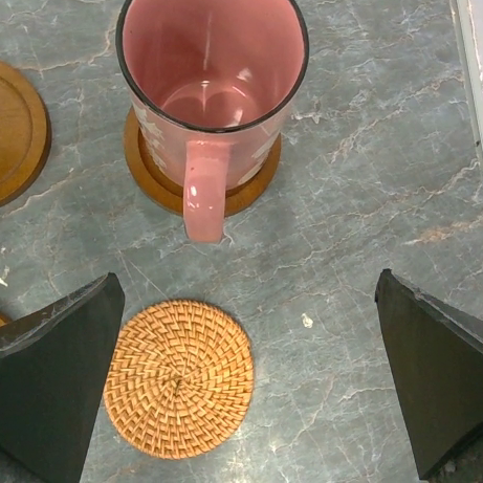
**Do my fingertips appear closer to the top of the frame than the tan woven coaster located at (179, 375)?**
Yes.

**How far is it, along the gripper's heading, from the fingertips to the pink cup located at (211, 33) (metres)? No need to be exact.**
Roughly 0.17 m.

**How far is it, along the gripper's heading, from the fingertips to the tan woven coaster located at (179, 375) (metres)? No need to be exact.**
Roughly 0.03 m.

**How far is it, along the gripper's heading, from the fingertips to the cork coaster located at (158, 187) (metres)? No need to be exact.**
Roughly 0.14 m.

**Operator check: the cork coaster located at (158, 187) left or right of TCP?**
Left.

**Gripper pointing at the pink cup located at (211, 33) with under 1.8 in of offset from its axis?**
Yes.

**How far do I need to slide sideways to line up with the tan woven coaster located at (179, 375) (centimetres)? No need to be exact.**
Left 5 cm.

